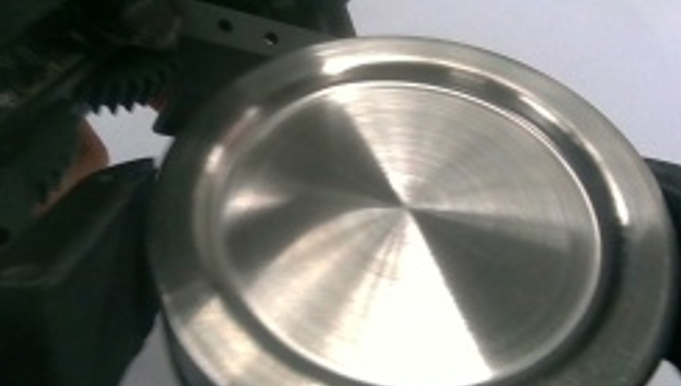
Q: I'd like the distance from the camera to the steel lid @ column 412, row 242. I need it in millimetres. Roughly is fine.
A: Depth: 75 mm.
Q: Estimate, in the real 3D scene, the distance from the spot at column 421, row 331 to the steel lid @ column 412, row 242. I need it in millimetres. Roughly is fine.
A: Around 11 mm.
Q: Where along the depth axis is the spot at column 421, row 331, counting from the camera? I need it in millimetres. Roughly is fine.
A: Roughly 68 mm.
Q: Identify the one closer to the camera: the spot at column 437, row 34 or the spot at column 165, row 48.
A: The spot at column 165, row 48.
Q: If I'm looking through this camera, how far away is the spot at column 537, row 201? I need it in millimetres. Roughly is fine.
A: Roughly 79 mm.
Q: The spot at column 187, row 323 is less than 30 mm from camera, true?
A: No
Q: Guess how far the spot at column 18, row 62 is from the lens. I need it in millimetres. Roughly is fine.
A: About 88 mm.
Q: How far is the spot at column 59, row 140 from where the picture was taken? I need it in millimetres. Roughly is fine.
A: Roughly 97 mm.
